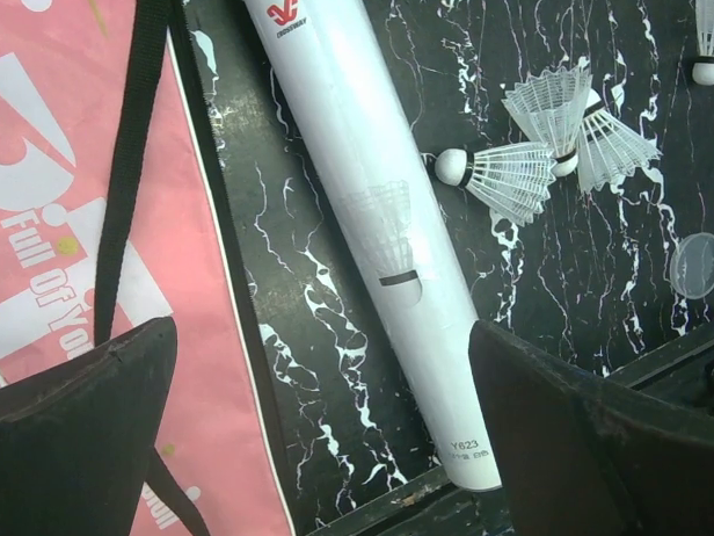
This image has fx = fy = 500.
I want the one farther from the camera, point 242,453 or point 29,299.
Point 242,453
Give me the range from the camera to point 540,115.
36.6 centimetres
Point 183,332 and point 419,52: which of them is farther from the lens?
Point 419,52
